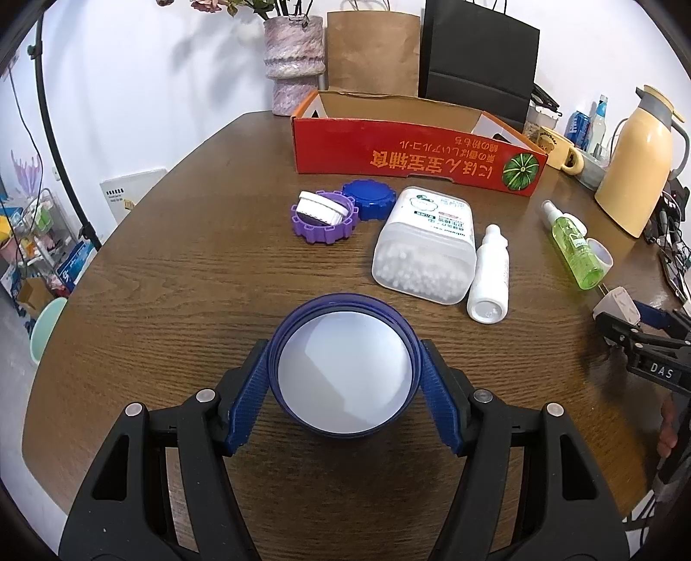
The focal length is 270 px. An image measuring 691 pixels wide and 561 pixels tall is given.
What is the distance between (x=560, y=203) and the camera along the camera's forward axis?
0.983 feet

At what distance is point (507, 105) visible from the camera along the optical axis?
0.415m

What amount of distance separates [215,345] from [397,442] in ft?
0.391

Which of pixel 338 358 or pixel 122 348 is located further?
pixel 122 348

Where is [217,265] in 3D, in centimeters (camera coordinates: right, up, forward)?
(-10.0, 0.7, 19.3)

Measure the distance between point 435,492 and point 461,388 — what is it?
7.2 cm

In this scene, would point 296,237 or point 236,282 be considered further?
point 296,237

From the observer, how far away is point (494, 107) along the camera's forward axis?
427 mm

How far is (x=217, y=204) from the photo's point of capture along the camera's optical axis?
25.2cm

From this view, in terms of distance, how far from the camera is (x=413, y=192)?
19.2 cm

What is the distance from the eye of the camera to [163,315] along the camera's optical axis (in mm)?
158

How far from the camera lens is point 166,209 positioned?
0.252 meters

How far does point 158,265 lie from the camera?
192mm

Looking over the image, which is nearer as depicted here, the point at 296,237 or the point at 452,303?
the point at 452,303

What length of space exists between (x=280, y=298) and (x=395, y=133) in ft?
0.675

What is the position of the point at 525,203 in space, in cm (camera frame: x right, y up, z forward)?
(24.0, 9.3, 28.3)

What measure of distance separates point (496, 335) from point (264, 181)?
10.85 inches

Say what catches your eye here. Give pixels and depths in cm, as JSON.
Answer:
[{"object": "red cardboard box", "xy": [415, 151], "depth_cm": 26.5}, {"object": "vase", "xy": [294, 61], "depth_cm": 39.4}, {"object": "blue lid", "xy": [369, 199], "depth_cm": 22.8}, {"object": "white bottle", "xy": [490, 276], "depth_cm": 15.5}, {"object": "wooden table", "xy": [173, 281], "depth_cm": 18.1}]
